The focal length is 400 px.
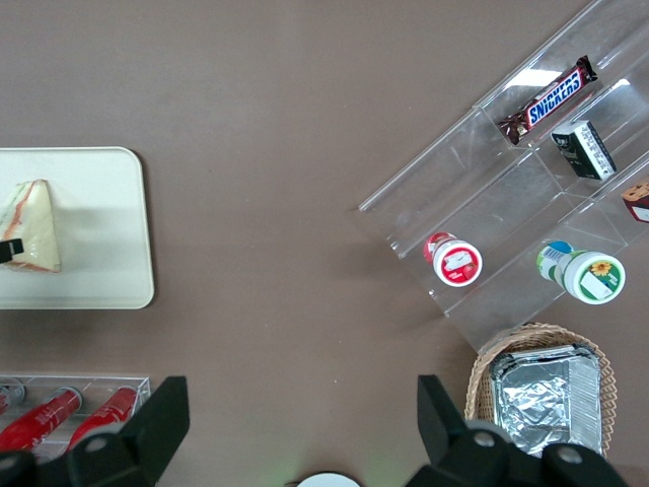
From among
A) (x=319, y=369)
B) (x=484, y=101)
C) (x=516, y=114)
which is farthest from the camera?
(x=319, y=369)

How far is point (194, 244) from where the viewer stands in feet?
2.083

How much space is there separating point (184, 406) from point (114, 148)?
1.892ft

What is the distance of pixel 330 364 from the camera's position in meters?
0.670

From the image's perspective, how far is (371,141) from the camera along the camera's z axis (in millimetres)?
594

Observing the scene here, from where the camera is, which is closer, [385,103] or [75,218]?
[385,103]

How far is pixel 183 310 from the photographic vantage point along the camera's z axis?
2.164ft

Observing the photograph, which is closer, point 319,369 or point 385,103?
point 385,103

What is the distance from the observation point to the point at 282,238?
2.062ft

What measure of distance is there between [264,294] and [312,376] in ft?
0.537

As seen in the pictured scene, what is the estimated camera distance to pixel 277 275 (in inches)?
25.21

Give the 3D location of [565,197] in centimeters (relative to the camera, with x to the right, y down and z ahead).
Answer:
(34.7, -6.4, 59.8)

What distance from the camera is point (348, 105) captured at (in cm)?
58.3

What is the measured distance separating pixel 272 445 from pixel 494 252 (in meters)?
0.500

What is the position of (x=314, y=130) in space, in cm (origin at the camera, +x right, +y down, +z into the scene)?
(-2.3, -16.2, 59.2)

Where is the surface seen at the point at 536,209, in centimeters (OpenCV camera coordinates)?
(31.0, -4.7, 60.7)

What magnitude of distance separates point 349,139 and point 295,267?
213 millimetres

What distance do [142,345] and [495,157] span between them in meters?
0.637

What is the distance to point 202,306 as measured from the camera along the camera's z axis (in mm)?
657

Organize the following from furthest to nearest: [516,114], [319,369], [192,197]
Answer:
[319,369]
[192,197]
[516,114]

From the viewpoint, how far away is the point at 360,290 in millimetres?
639

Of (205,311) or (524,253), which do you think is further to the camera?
(205,311)

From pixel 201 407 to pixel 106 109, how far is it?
50.3cm
